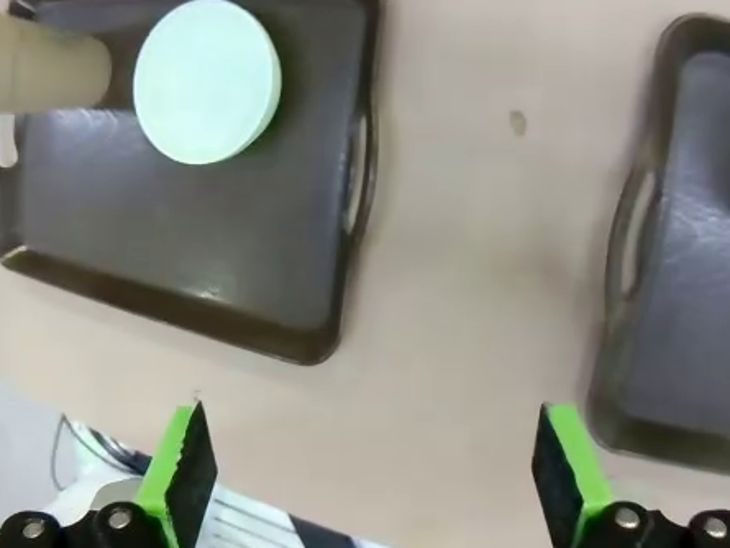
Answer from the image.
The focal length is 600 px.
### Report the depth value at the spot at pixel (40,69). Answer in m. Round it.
0.38 m

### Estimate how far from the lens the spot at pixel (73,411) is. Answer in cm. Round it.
58 cm

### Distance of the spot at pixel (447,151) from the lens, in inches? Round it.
15 in

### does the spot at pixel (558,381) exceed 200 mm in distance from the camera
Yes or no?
Yes

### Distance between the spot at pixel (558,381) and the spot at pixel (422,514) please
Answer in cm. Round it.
16 cm

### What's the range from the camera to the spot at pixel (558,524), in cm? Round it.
11 cm

